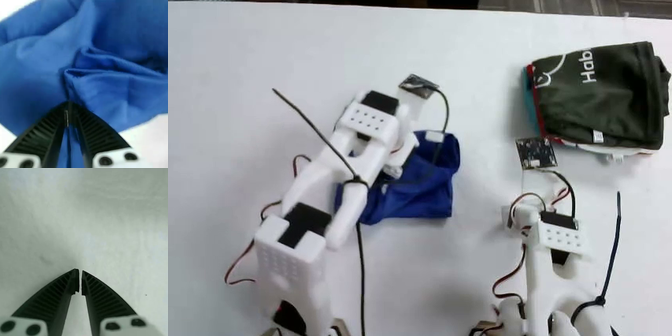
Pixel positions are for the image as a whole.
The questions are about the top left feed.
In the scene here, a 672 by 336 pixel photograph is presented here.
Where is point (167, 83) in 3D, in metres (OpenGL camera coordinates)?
(0.065, 0.001, -0.126)

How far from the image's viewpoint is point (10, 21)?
109 mm

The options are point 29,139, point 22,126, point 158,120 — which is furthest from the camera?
point 158,120

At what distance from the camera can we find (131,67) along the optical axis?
120mm

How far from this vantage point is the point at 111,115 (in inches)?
5.27

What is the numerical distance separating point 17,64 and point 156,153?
0.180 m

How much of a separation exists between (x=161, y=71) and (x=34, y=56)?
98 millimetres

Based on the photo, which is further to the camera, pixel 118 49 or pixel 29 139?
pixel 118 49

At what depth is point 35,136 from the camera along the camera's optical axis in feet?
0.298

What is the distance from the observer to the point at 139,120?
0.141 m

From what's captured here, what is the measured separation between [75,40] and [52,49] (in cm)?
1.8

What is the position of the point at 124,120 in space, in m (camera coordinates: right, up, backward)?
(0.035, -0.031, -0.137)

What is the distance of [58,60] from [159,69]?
0.080 metres

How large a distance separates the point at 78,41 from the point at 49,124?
6.1 centimetres

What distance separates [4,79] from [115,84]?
8.5 centimetres

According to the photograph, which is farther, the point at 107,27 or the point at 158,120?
the point at 158,120

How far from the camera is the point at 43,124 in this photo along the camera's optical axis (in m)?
0.101

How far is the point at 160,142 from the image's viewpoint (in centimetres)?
18.0

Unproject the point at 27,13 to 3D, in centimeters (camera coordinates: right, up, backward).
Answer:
(-3.9, 4.8, -10.8)

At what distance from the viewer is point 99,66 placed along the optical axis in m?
0.122

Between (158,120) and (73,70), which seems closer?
(73,70)

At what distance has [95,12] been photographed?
11.0 cm

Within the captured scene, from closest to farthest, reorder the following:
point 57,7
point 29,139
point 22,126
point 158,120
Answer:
1. point 29,139
2. point 57,7
3. point 22,126
4. point 158,120
